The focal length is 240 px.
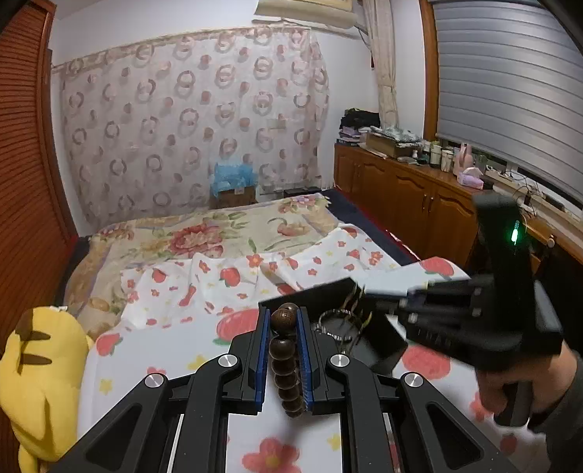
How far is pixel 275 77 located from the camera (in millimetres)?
1705

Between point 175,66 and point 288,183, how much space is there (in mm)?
1460

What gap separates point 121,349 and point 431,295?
388mm

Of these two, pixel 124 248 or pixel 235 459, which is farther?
pixel 124 248

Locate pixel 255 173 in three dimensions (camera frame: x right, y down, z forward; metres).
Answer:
(-0.315, -0.559, 2.051)

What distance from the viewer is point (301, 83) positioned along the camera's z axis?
179.1 cm

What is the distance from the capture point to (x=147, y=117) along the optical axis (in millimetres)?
1471

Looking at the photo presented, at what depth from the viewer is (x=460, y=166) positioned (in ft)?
4.129

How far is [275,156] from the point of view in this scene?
6.700ft

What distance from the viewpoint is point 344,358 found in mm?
77

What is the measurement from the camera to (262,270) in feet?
2.618

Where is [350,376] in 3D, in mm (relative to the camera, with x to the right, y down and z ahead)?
(20, 45, 67)

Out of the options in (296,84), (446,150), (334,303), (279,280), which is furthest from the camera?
(296,84)

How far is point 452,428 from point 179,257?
104.2 centimetres

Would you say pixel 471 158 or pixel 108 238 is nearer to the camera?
pixel 108 238

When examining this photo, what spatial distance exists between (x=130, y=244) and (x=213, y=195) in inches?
40.74

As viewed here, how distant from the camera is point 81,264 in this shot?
0.736m

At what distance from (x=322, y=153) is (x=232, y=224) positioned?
139.1 centimetres

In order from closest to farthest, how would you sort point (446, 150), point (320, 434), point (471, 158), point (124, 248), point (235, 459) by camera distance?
point (235, 459) < point (320, 434) < point (124, 248) < point (471, 158) < point (446, 150)

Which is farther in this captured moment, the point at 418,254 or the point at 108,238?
the point at 418,254

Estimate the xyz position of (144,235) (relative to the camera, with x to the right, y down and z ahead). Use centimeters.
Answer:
(-75.1, -1.8, 106.6)

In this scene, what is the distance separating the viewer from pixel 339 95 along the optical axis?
1967 millimetres

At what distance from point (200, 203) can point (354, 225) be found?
4.680ft
